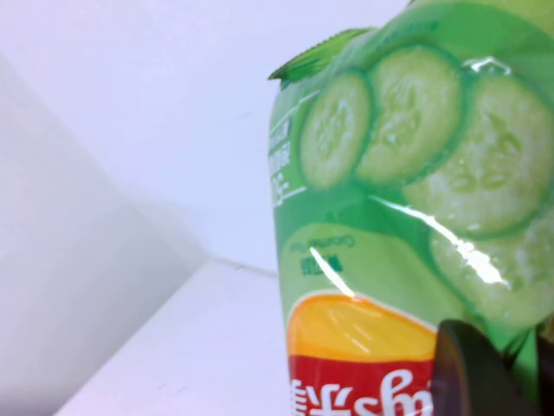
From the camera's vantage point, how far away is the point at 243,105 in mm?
511

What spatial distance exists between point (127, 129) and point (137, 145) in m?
0.025

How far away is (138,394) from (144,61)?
43.7cm

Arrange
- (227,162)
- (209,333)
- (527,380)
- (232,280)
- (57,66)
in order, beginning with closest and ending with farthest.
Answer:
1. (527,380)
2. (227,162)
3. (57,66)
4. (209,333)
5. (232,280)

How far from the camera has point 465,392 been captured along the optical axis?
8.9cm

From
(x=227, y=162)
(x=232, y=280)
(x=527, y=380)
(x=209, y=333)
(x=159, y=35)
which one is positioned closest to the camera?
(x=527, y=380)

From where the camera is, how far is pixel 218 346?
0.715 metres

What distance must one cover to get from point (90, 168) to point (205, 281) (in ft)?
0.825

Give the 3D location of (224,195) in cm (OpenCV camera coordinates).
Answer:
(-6.4, -3.1, 66.3)

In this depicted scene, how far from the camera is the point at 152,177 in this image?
73.6 centimetres

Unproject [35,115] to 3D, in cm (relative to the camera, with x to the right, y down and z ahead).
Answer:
(-33.4, -14.5, 73.8)

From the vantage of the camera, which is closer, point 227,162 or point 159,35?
point 159,35

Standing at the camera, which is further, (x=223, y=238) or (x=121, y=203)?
(x=121, y=203)

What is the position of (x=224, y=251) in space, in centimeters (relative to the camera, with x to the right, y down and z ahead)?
(-7.6, 4.8, 78.7)

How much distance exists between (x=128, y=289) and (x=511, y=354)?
86.7cm

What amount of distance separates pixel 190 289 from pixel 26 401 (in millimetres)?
322

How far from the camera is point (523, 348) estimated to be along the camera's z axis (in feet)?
0.330

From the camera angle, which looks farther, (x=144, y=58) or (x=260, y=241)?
(x=260, y=241)

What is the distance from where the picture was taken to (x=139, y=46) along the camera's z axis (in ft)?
1.765

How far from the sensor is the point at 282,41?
425 millimetres

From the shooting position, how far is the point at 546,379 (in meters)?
0.093

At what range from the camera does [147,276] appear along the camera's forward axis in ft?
3.018

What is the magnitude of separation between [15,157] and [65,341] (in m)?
0.316
